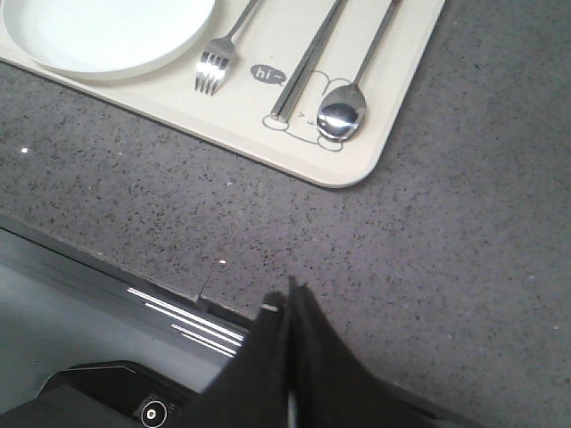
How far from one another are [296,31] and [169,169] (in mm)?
173

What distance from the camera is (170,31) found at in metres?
0.387

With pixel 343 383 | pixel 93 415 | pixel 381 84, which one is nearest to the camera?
pixel 343 383

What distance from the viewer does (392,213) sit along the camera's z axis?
318 millimetres

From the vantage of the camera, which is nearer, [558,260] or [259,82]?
[558,260]

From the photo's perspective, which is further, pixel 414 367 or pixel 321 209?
pixel 321 209

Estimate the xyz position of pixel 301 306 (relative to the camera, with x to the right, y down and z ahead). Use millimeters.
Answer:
(4, 24, 102)

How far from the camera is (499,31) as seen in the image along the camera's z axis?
0.396 metres

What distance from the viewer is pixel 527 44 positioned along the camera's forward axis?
1.279 ft

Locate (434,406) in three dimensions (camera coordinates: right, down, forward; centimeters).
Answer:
(9.1, 12.1, 26.5)

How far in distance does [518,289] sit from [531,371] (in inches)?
2.02

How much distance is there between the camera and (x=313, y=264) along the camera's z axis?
0.301m

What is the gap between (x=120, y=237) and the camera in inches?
12.14

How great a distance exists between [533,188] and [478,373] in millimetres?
143

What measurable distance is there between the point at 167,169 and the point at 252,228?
8.2 centimetres

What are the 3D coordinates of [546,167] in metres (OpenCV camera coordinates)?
(0.199, -0.028, 0.334)

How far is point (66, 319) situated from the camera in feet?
3.407

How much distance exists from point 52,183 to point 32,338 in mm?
866

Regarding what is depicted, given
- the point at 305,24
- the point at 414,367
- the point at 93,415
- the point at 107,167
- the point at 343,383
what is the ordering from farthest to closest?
the point at 93,415
the point at 305,24
the point at 107,167
the point at 414,367
the point at 343,383

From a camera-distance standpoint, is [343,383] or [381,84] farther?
[381,84]

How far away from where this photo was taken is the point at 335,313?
0.940 ft

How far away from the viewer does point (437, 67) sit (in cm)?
37.8

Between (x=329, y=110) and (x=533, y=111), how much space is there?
0.543ft
